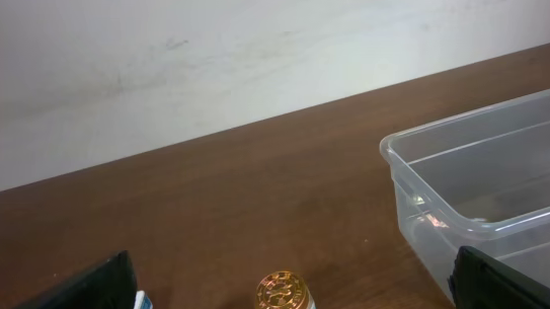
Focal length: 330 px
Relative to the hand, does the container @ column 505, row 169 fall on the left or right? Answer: right
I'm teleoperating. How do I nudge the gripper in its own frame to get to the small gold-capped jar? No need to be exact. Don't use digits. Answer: seven millimetres left; one hundred eighteen millimetres down; seventy-nine millimetres forward
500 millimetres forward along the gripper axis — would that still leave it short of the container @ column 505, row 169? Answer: no
